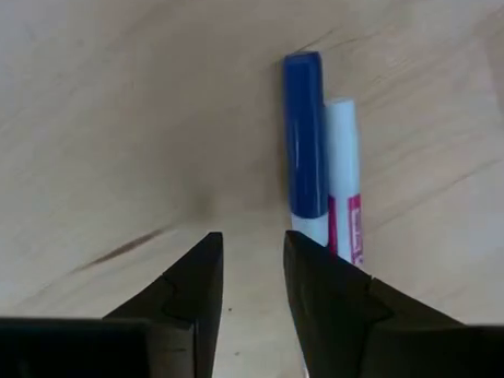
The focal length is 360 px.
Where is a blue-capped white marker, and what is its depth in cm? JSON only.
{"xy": [307, 158], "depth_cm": 10.0}
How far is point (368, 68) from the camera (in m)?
0.101
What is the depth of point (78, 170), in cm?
10.1
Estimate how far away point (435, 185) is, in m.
0.120
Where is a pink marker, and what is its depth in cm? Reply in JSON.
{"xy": [341, 127], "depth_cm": 9.9}
